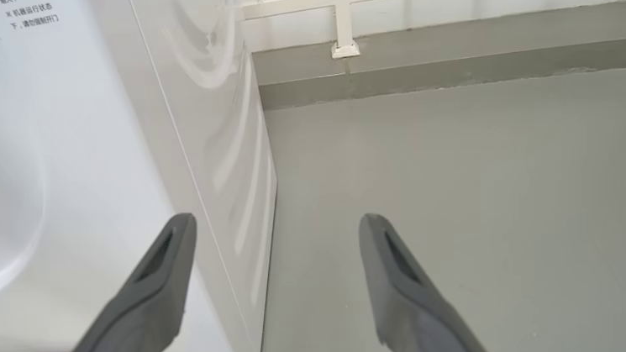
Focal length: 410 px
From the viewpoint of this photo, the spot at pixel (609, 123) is 818 millimetres away.
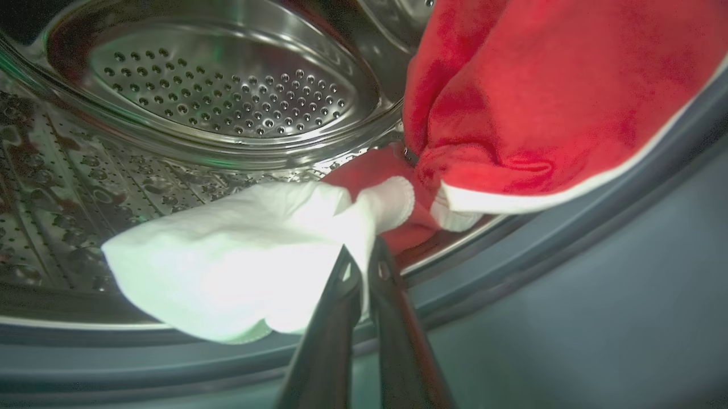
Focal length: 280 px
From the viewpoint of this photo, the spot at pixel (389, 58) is 326 millimetres away.
